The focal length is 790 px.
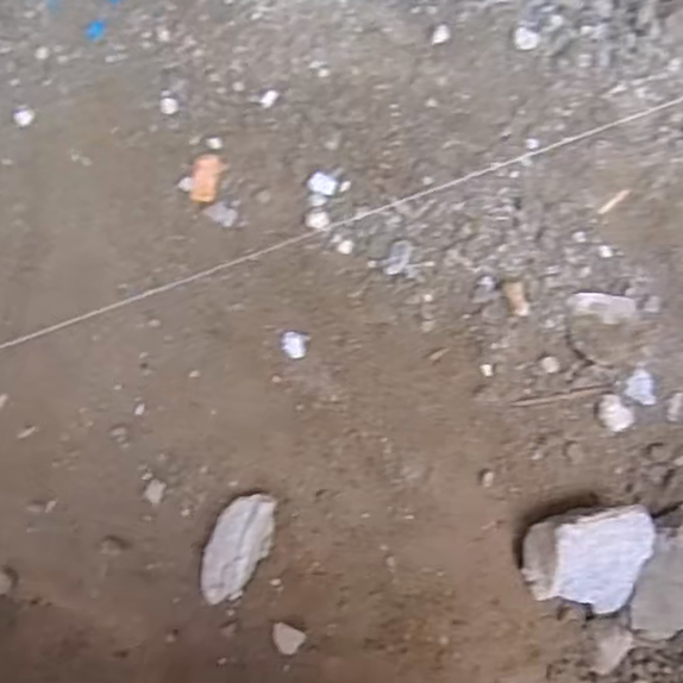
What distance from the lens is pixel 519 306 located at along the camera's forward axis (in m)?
0.43

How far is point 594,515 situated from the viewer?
0.40 metres

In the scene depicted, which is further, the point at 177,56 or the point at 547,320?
the point at 177,56

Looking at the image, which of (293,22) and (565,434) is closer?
(565,434)

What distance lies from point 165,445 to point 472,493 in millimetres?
172

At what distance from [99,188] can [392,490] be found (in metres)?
0.24

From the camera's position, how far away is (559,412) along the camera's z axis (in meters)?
0.42

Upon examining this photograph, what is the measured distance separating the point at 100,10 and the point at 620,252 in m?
0.34

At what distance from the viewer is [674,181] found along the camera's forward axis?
429 mm

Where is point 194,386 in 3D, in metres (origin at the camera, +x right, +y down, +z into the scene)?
(-0.082, 0.025, 0.448)

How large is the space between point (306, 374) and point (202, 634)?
0.15 m

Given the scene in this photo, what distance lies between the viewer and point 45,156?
483 millimetres

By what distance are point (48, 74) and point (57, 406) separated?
0.655 feet

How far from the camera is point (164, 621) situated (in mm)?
432

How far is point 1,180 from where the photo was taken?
1.598 feet

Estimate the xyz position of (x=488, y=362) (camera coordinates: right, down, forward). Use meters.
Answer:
(0.081, 0.011, 0.427)

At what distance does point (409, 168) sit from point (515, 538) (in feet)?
0.71

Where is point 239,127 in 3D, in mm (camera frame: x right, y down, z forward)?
(-59, -124, 466)

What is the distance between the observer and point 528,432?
42.0 cm

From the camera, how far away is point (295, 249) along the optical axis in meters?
0.45

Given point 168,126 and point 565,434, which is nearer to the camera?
point 565,434
